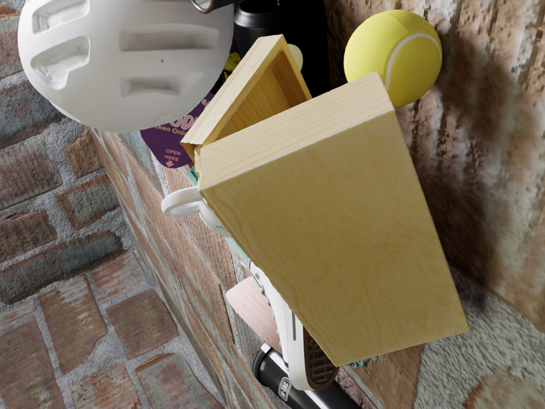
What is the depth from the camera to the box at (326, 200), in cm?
42.0
